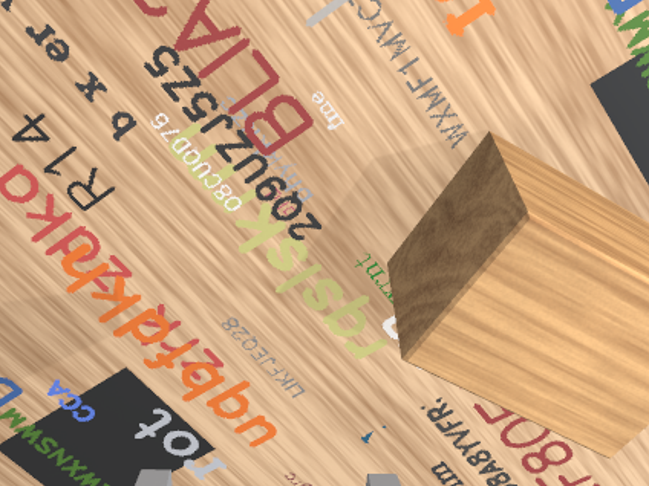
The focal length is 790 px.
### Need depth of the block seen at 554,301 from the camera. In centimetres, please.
Approx. 18.1cm

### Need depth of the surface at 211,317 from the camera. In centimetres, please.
Approx. 23.8cm

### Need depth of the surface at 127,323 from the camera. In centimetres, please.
Approx. 23.9cm

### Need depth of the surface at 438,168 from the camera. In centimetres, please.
Approx. 21.3cm

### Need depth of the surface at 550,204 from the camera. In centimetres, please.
Approx. 18.3cm

